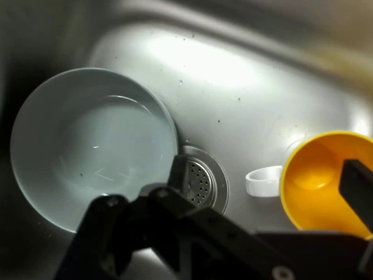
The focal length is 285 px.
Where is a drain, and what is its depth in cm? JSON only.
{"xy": [201, 183], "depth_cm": 36.1}
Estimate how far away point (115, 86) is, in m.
0.335
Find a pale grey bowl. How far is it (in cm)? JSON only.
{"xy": [94, 151], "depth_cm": 36.7}
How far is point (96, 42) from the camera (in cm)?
35.5
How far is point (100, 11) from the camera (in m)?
0.347
